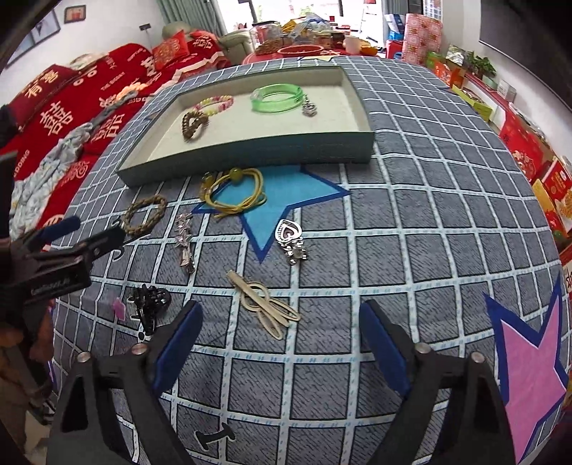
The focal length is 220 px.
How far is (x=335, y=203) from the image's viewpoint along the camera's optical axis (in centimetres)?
16.7

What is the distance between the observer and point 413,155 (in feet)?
0.591

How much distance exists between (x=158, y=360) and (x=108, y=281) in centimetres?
17.1

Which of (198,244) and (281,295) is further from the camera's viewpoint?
(198,244)

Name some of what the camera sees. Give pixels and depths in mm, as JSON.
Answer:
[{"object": "gold clip", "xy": [262, 304], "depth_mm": 137}]

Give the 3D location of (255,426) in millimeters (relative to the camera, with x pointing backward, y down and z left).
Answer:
(-101, 112, 15)

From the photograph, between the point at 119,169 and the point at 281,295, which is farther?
the point at 119,169

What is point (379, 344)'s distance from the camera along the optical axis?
8.0 centimetres

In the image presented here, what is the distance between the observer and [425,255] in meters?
0.133

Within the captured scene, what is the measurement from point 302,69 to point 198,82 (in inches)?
12.43

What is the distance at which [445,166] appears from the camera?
0.169 m

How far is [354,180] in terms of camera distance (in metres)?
0.174

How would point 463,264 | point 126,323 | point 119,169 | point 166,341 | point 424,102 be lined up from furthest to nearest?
point 424,102
point 119,169
point 126,323
point 463,264
point 166,341

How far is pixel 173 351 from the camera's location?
0.073 meters

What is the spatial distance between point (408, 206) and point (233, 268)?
0.145m

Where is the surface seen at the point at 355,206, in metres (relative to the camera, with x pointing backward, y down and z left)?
(-0.162, -0.029, -0.058)

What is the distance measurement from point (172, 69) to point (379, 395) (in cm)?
194.8

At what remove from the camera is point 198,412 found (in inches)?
4.24
